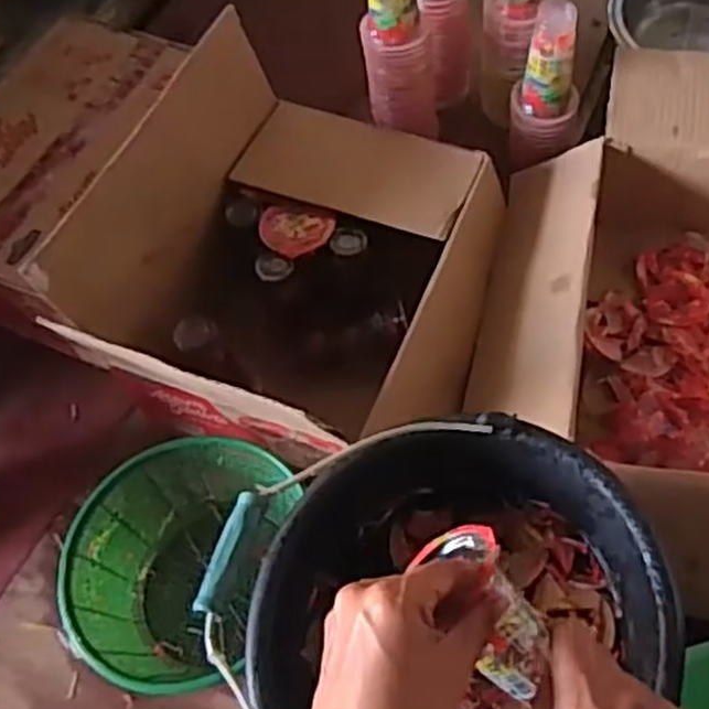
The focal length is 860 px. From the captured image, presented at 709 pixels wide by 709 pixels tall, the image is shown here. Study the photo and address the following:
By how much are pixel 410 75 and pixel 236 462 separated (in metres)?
0.435

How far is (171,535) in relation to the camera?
820 millimetres

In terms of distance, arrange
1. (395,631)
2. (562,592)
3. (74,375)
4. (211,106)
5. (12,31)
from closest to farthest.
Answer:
(395,631) < (562,592) < (211,106) < (74,375) < (12,31)

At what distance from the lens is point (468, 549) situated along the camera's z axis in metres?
0.495

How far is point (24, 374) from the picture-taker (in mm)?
932

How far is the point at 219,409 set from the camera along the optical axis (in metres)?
0.779

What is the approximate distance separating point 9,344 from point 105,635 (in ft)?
1.140

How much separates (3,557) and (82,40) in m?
0.558

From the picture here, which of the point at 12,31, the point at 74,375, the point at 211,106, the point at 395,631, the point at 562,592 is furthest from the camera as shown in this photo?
the point at 12,31

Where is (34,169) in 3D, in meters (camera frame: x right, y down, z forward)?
(-0.319, -0.188, 0.899)

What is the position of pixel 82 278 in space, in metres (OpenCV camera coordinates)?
(-0.223, -0.064, 0.738)

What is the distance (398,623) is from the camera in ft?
1.321

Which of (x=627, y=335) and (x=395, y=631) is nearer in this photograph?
(x=395, y=631)

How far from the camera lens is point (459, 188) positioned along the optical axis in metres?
0.834

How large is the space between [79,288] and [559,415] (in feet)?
1.351

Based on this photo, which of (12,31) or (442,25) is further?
(12,31)

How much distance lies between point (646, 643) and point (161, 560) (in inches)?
17.74

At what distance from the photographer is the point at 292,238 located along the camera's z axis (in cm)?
83.1

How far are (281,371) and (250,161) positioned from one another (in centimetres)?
21.4

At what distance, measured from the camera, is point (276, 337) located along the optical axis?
883 millimetres

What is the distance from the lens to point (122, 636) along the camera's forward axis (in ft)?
2.492

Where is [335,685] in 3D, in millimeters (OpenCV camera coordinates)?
(-8, 153, 408)

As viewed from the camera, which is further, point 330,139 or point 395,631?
point 330,139
